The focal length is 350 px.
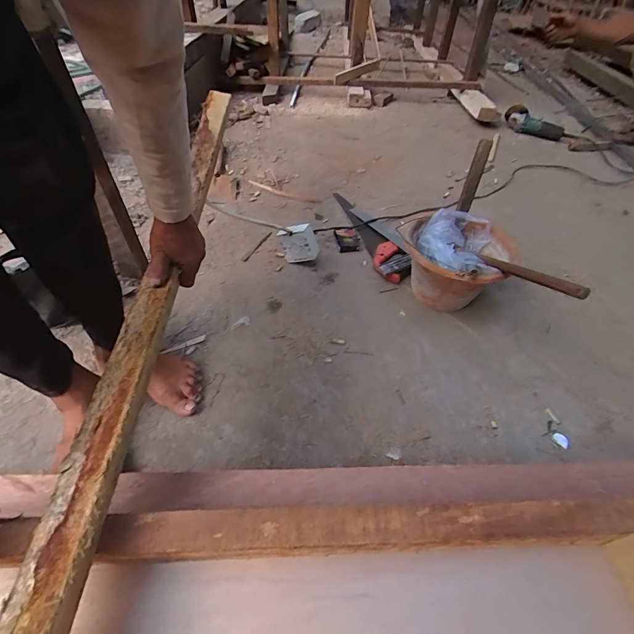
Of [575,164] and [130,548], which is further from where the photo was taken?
[575,164]

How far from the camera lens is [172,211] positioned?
0.505 meters

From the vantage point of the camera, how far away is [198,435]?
2.159 ft

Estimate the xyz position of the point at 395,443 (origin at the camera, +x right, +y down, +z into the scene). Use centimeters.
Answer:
(15.1, 24.2, 67.2)

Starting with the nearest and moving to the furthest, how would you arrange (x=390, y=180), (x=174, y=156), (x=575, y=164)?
(x=174, y=156)
(x=390, y=180)
(x=575, y=164)

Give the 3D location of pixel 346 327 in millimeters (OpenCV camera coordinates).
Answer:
(73, 26, 858)

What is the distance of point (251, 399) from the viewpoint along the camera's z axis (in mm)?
717

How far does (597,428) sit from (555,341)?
9.74 inches

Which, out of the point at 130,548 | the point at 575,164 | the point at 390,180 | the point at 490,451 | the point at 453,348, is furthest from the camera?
the point at 575,164

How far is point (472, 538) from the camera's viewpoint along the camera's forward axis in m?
0.371

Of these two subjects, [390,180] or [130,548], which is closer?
[130,548]

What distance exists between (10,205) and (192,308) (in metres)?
0.456

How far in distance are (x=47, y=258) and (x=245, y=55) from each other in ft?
6.241

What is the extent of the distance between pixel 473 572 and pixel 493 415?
0.356 metres

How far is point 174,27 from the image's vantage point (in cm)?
32.3

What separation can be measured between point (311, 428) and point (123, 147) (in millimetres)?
1220

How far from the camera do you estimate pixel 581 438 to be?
690 millimetres

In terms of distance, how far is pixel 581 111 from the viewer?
1.885 m

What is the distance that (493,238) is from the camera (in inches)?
33.57

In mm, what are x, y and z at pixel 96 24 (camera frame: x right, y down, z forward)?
(-193, -256, 306)

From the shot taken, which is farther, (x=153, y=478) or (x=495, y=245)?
(x=495, y=245)

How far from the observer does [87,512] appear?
32.2cm

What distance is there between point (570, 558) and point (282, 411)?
1.568 feet
